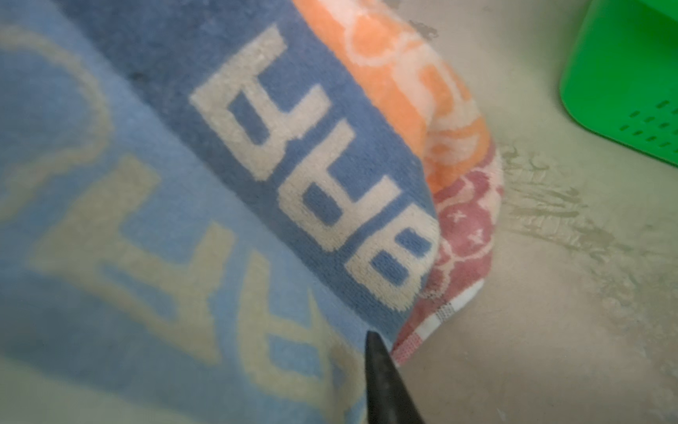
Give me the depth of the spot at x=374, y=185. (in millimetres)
About 107 millimeters
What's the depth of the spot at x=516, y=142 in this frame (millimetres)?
About 189 millimeters
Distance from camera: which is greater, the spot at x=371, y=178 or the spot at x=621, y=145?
The spot at x=621, y=145
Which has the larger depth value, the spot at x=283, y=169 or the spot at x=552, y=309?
The spot at x=552, y=309
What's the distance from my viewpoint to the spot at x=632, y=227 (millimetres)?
About 163 millimeters
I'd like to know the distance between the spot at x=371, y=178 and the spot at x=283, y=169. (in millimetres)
About 34 millimeters
